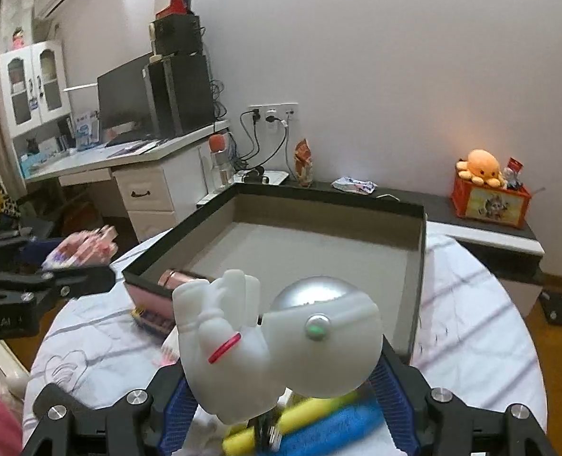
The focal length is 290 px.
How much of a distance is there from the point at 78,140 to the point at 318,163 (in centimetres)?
181.3

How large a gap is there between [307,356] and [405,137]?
130.5 cm

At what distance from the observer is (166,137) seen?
1.191 meters

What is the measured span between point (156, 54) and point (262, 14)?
1.678 ft

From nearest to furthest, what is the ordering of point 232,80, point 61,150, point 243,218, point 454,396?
point 454,396 → point 243,218 → point 232,80 → point 61,150

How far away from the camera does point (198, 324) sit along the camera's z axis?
0.087 metres

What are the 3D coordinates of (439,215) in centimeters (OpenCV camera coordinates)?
(63.2, -6.4, 106.0)

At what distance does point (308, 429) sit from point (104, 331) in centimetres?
24.4

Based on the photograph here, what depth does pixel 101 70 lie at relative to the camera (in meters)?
1.525

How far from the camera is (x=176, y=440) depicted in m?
0.066

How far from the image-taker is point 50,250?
170 millimetres

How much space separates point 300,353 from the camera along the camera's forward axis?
0.083m

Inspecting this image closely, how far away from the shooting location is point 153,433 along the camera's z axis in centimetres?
5.9

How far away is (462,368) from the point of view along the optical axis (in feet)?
0.636

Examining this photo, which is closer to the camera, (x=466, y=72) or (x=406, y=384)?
(x=406, y=384)

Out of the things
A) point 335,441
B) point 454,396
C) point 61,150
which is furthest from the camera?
point 61,150

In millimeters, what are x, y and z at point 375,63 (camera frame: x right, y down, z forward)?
(394, -716, 1071)

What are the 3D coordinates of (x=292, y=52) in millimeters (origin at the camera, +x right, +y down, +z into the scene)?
(48, -807, 1164)

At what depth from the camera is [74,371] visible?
221 mm

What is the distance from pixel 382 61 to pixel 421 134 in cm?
36.2

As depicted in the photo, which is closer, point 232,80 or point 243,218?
point 243,218

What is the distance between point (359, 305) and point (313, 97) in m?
1.322

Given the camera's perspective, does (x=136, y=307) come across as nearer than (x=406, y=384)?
No
